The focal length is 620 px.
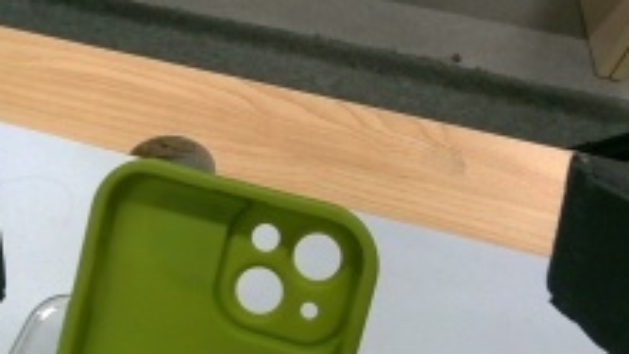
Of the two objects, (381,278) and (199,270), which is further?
(381,278)

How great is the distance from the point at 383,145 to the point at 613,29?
1.283 meters

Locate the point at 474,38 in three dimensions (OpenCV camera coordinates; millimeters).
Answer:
(369, -329, 1500)

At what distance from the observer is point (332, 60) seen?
137.7 centimetres

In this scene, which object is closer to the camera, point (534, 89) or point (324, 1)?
point (534, 89)

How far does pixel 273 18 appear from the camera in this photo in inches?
56.92

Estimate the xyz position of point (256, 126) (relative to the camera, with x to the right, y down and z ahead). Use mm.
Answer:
(-35, -30, 356)

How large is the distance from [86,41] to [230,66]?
1.087ft

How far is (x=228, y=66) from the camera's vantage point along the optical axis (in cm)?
132.0

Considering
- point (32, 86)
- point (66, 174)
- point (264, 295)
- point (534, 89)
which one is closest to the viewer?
point (264, 295)

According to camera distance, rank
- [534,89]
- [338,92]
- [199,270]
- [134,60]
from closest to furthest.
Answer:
1. [199,270]
2. [134,60]
3. [338,92]
4. [534,89]

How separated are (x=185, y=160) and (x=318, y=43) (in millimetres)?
1119

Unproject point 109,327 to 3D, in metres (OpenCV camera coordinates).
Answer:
(-0.056, 0.041, 0.164)

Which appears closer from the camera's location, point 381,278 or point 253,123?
point 381,278

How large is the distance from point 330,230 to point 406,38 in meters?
1.360

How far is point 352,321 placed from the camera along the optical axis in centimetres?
15.9

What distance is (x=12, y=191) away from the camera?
276 millimetres

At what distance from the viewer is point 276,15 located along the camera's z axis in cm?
145.2

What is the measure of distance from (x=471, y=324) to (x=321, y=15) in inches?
50.54

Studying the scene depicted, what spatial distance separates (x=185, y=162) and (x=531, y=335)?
0.604ft

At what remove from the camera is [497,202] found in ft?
1.135

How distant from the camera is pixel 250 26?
141.6cm

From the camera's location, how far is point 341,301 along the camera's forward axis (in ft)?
0.549
